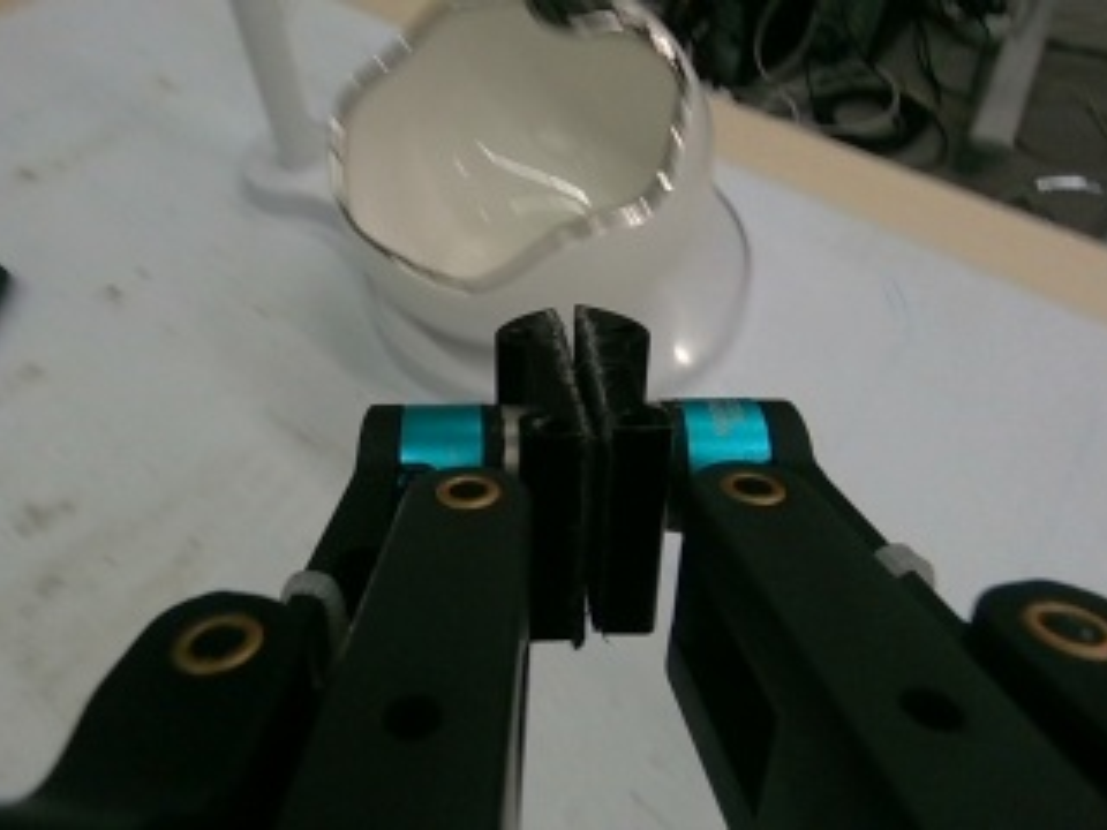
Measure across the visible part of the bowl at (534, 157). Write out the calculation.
Physical size ≈ 13.2 cm
Opposite edges: (334, 197), (718, 190)
Apparent size = √((718 − 334)² + (197 − 190)²) = 384 px
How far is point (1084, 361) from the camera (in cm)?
29.4
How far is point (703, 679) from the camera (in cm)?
7.8
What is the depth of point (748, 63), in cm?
148.9
